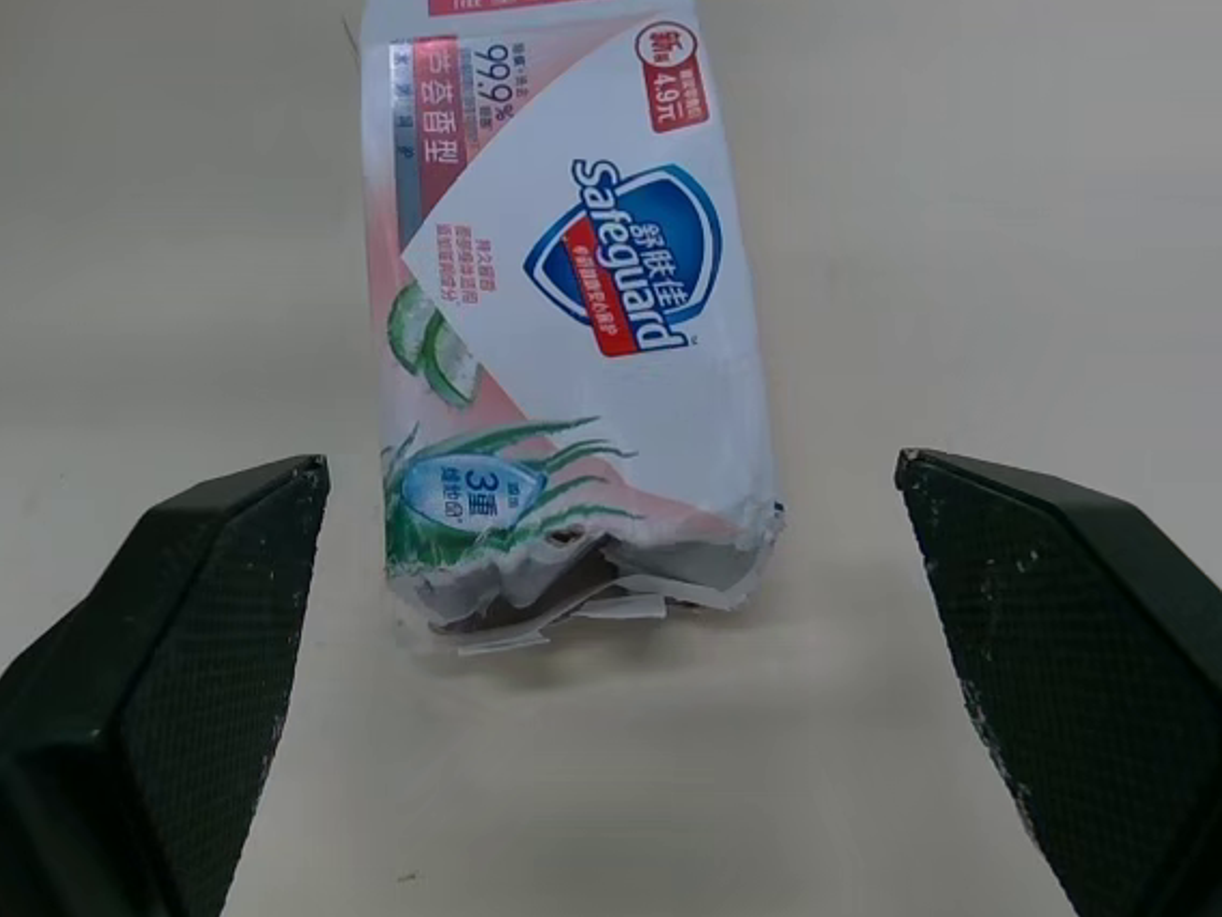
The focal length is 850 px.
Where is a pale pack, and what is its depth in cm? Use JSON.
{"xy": [579, 453], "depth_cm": 10.8}
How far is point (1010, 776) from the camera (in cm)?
8.0
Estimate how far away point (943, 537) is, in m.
0.093
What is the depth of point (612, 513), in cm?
10.4
